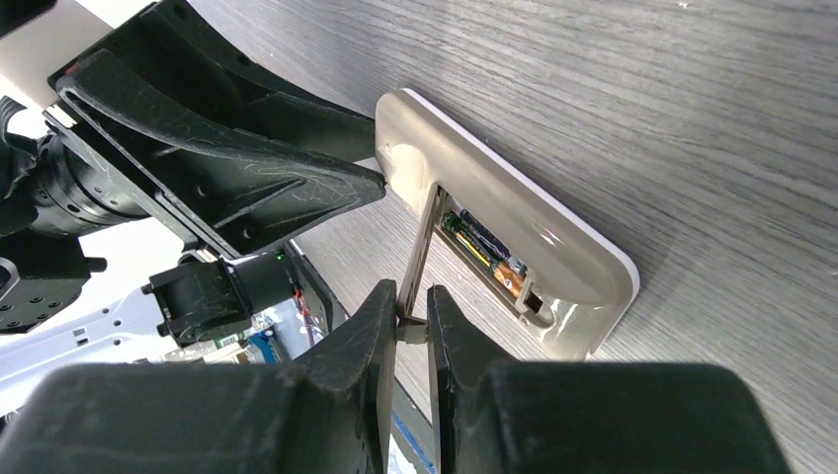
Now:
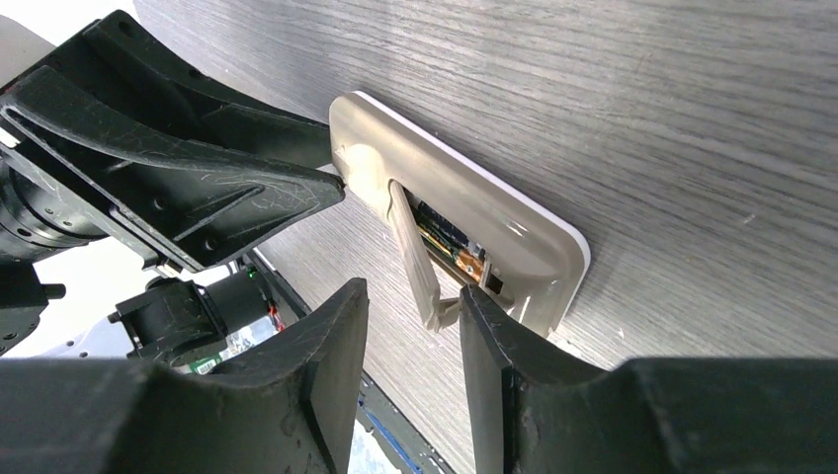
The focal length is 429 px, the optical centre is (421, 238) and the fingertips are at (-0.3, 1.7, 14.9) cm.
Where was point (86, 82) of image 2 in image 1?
[140, 65]
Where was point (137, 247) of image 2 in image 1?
[178, 230]
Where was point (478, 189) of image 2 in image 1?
[526, 203]
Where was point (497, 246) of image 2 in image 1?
[539, 264]
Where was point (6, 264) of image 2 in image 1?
[54, 236]
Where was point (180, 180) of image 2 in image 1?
[224, 168]
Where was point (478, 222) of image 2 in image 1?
[521, 237]
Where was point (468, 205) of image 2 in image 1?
[513, 219]
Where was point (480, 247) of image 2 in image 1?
[522, 263]
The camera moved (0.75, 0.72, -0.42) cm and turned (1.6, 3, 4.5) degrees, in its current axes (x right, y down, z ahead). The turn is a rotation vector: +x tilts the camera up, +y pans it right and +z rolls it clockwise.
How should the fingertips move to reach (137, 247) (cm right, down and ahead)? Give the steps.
Same point in image 1: (178, 230)
Lens distortion: small
With the camera's turn undone = (178, 230) rotated by (-1.6, -3, -4.5) degrees = (148, 263)
Shift in y = 263 - 247 = 16 px
Pixels from centre = 263 - 238 = 25 px
Depth = (focal length * move down - pixels from centre * move ahead) / shift = (429 * 0.72 - 25 * (-0.42)) / 16 = (308.88 - (-10.5)) / 16 = 319.38 / 16 = 20.0 cm
Right of the camera: about -13.4 cm
Down from the camera: about 0.4 cm
From the fingertips = (right, down, depth) - fingertips = (-13.4, 0.4, 20.0) - (-0.3, 1.7, 14.9) = (-13.1, -1.3, 5.1) cm
Between the fingers? no
